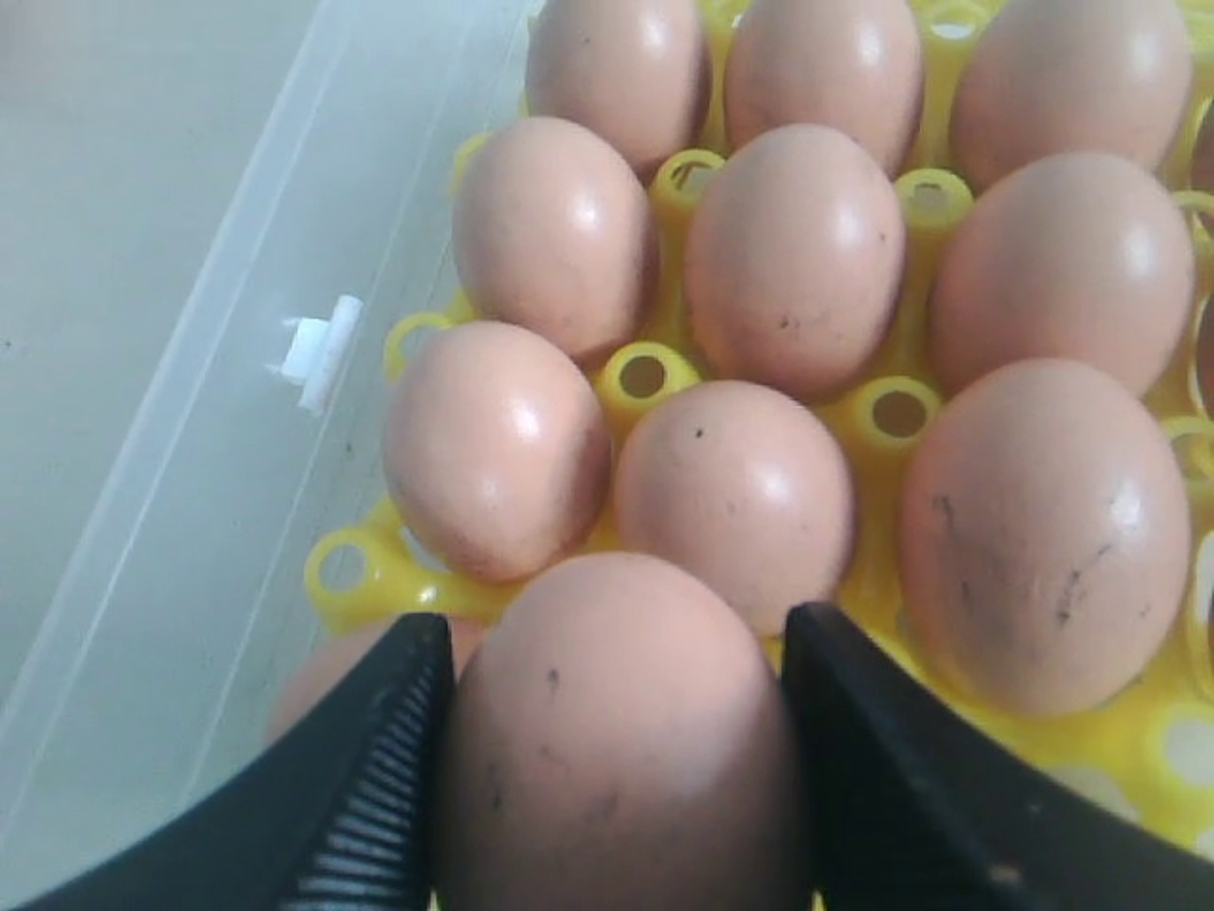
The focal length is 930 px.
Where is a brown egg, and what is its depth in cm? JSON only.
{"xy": [621, 767], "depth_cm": 9.0}
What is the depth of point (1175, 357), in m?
0.168
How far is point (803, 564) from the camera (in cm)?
14.9
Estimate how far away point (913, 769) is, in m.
0.079
